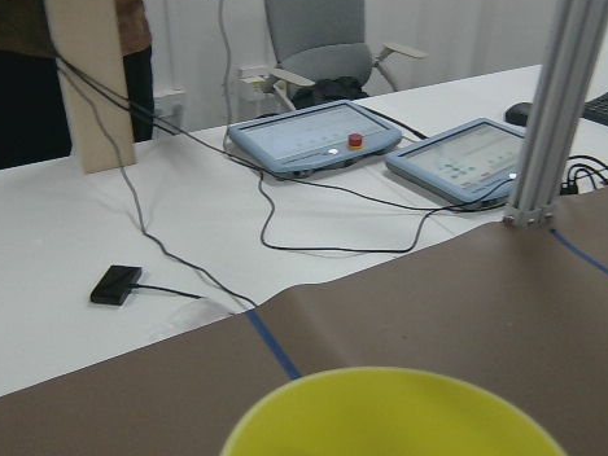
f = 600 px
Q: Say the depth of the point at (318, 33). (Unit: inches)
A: 84.6in
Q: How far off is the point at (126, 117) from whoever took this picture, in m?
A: 1.096m
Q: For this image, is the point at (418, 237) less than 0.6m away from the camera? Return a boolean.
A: False
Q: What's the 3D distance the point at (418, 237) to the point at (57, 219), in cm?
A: 57.8cm
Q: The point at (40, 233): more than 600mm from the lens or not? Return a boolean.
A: True
